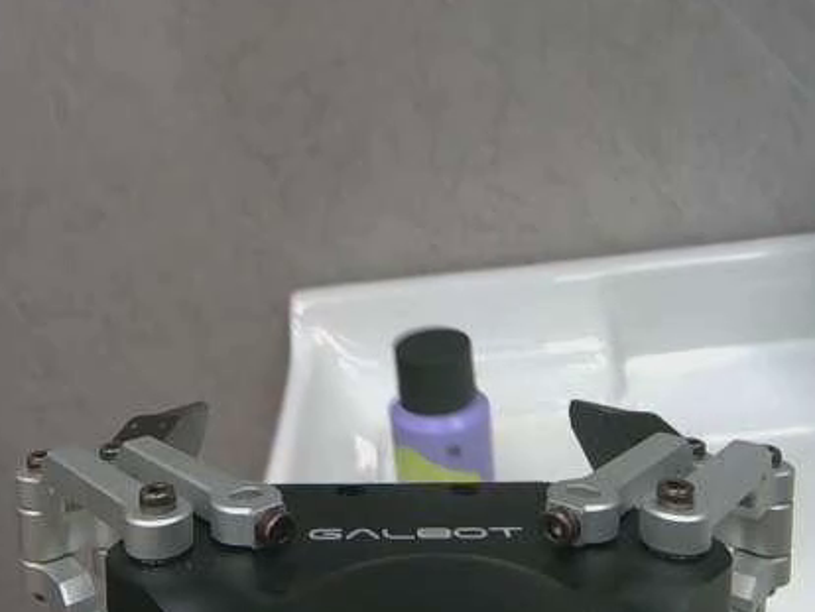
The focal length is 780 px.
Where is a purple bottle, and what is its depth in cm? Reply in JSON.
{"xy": [439, 414], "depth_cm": 30.9}
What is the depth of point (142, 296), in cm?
56.6
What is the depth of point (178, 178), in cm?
53.6
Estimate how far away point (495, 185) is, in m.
0.53
